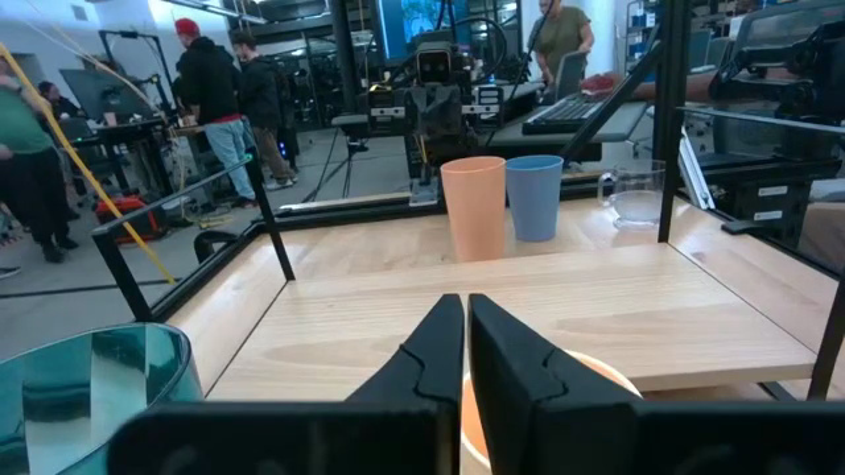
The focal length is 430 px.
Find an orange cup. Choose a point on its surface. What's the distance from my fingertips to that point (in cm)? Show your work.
Where the fingertips would meet: at (465, 316), depth: about 11.0 cm
Orange cup: at (473, 176), depth: about 48.5 cm
Ahead = object depth - fingertip depth = 48.5 - 11.0 = 37.5 cm
Right of the fingertips: about 4.3 cm
Down from the fingertips: about -9.4 cm
Straight-line distance = sqrt(ahead^2 + right^2 + down^2) = sqrt(37.5^2 + 4.3^2 + (-9.4)^2) = 38.9 cm
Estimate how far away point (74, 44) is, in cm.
367.0
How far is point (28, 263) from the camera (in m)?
3.60
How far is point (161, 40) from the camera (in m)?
4.20
